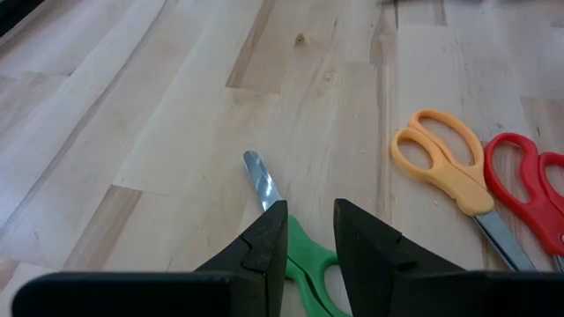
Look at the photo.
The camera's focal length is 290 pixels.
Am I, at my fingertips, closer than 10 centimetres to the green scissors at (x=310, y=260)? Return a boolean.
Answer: True
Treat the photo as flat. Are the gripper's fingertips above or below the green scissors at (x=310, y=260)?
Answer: Above
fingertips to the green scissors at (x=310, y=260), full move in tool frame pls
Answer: Right by 0.3 centimetres, down by 4.3 centimetres, forward by 2.5 centimetres
